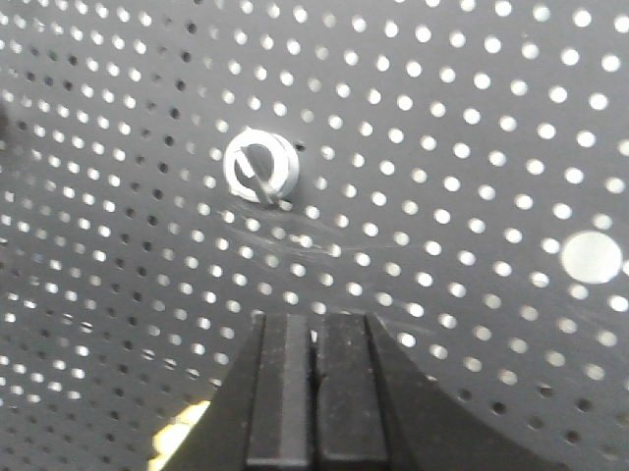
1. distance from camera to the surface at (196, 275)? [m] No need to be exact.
0.29 m
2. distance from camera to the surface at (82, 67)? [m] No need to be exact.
0.30 m
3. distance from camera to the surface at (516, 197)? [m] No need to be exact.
0.23 m
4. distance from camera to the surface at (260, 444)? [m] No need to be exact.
0.07 m
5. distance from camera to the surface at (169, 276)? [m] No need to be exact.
0.29 m
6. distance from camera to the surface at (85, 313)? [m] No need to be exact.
0.32 m
